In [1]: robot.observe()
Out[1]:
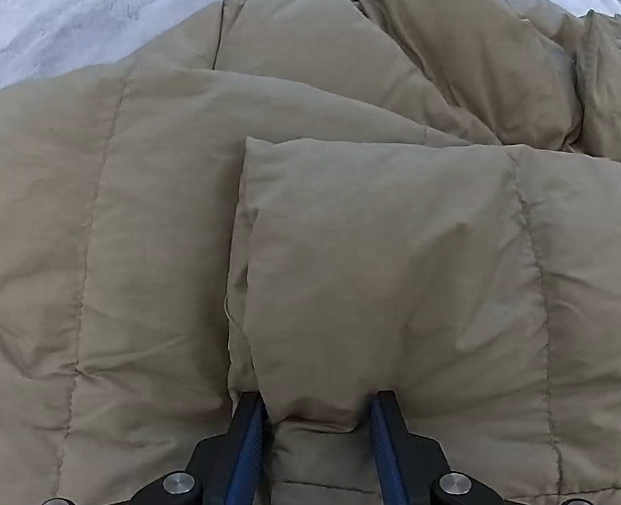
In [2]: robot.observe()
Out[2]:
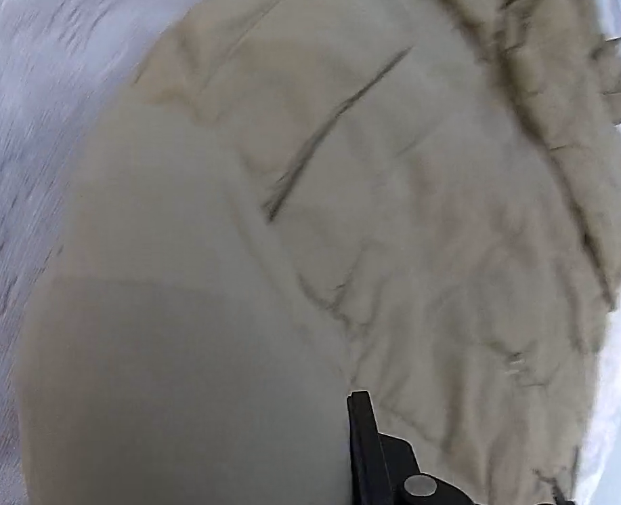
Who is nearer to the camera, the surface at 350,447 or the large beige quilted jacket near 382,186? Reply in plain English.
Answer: The surface at 350,447 is closest.
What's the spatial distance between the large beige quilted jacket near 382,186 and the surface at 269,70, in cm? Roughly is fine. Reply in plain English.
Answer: About 7 centimetres, straight-line.
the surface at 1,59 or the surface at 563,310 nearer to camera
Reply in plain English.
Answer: Should be the surface at 1,59.
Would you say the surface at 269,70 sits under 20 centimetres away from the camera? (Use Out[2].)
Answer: yes
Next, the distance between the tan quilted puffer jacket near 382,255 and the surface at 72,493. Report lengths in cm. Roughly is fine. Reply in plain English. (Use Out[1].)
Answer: 11 centimetres or so.
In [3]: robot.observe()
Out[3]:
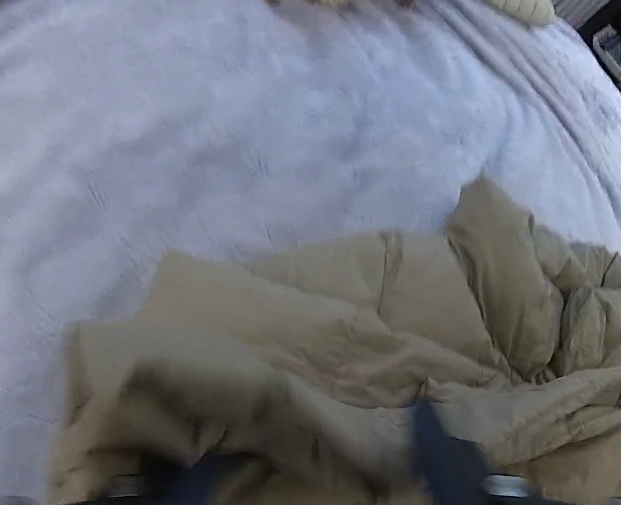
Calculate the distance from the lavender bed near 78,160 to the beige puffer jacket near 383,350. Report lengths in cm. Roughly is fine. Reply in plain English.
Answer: I get 23 centimetres.
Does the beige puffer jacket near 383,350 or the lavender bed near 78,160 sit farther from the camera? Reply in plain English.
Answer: Looks like the lavender bed.
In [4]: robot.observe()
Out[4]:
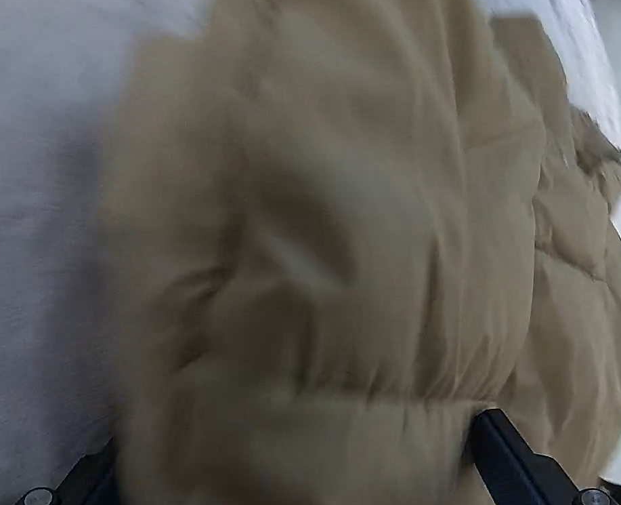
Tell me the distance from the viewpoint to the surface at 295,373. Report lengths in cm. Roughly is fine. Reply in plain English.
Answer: Looks like 9 centimetres.
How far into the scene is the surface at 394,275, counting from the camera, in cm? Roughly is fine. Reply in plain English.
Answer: That's 10 centimetres.
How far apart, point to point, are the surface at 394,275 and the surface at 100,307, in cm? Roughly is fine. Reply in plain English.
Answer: The distance is about 7 centimetres.
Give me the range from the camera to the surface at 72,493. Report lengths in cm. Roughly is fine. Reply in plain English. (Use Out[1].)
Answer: It's 9 centimetres away.
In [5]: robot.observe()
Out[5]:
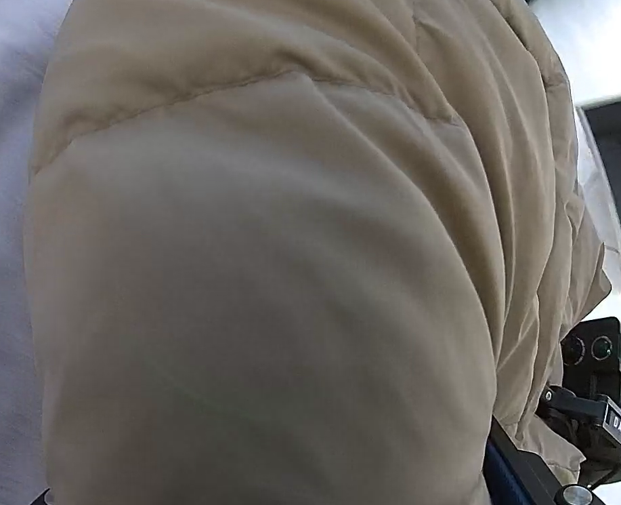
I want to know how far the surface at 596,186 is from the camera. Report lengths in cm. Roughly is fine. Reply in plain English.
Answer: 119 centimetres from the camera.
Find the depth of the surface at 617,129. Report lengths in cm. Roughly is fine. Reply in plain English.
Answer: Roughly 113 centimetres.
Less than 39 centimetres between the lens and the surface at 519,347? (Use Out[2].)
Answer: yes
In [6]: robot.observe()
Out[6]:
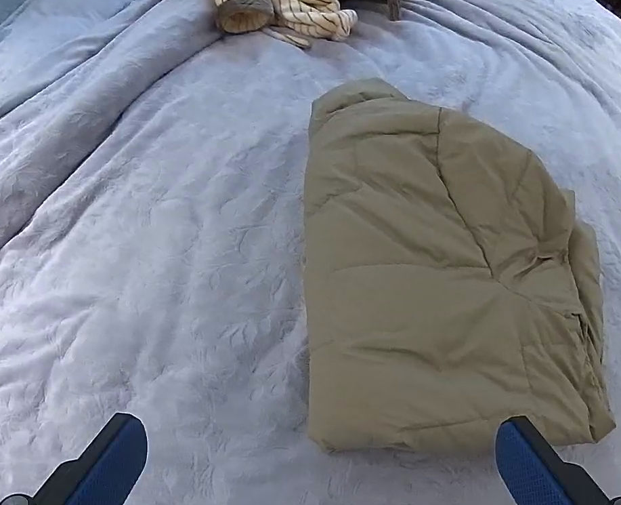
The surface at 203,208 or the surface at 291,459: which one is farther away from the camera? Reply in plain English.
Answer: The more distant is the surface at 203,208.
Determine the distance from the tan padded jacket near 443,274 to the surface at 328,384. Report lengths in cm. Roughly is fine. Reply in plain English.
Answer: I'd say 12 centimetres.
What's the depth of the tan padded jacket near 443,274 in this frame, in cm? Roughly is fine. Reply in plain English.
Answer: 31 centimetres or so.
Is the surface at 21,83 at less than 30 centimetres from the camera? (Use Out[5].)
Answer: yes
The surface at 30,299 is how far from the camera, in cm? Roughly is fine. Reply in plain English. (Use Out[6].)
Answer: It's about 44 centimetres away.
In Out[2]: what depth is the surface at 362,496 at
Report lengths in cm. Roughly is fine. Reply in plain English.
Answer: 7 centimetres from the camera.
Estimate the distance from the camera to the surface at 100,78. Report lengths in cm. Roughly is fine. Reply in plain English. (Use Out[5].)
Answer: I'd estimate 6 centimetres.
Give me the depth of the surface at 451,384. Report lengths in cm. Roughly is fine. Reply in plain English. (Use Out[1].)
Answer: 10 centimetres, roughly.
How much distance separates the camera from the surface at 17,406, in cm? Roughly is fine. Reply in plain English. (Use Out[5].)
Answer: 13 centimetres or so.
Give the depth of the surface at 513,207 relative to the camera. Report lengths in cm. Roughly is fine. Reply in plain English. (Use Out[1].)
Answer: 11 centimetres from the camera.
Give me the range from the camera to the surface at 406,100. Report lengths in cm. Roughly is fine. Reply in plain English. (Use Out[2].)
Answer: 18 centimetres or so.
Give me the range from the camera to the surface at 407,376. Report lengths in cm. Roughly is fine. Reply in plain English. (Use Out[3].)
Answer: 19 centimetres, roughly.
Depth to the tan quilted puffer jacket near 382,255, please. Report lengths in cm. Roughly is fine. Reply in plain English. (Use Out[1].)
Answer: Somewhere near 10 centimetres.
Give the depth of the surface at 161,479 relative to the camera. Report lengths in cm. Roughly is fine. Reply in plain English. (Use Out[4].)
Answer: Close to 8 centimetres.
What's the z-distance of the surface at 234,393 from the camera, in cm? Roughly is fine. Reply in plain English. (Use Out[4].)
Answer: The camera is 9 centimetres from the surface at 234,393.
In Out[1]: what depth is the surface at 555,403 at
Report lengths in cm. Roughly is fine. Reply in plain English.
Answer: 10 centimetres or so.
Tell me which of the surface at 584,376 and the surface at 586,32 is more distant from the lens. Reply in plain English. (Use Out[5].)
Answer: My answer is the surface at 586,32.
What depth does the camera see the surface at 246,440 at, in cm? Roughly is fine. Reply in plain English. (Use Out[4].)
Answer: 8 centimetres, roughly.
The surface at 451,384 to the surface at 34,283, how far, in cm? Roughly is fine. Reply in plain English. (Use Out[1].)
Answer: About 12 centimetres apart.
